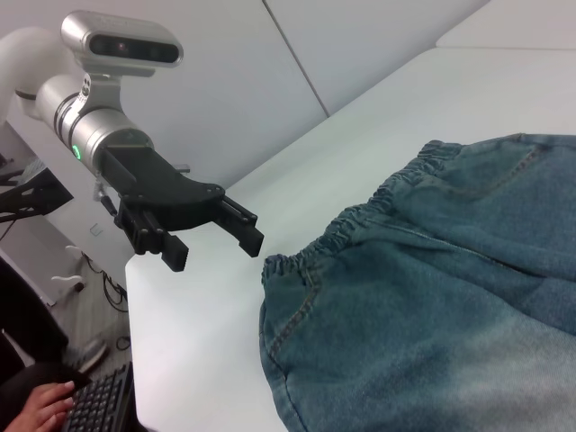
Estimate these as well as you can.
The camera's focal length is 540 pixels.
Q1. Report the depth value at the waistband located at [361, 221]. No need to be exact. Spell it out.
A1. twenty inches

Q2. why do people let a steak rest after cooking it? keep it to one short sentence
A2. resting helps the meat hold on to its juices when you cut it.

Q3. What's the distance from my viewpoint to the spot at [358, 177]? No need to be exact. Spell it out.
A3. twenty-five inches

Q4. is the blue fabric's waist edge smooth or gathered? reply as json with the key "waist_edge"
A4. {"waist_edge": "gathered"}

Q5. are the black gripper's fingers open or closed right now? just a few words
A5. they're open

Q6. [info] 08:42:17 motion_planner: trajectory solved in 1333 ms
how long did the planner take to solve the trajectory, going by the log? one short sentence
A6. it took 1333 ms to solve the trajectory.

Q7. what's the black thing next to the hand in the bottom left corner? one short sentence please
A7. it's a computer keyboard.

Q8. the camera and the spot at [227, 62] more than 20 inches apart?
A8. yes

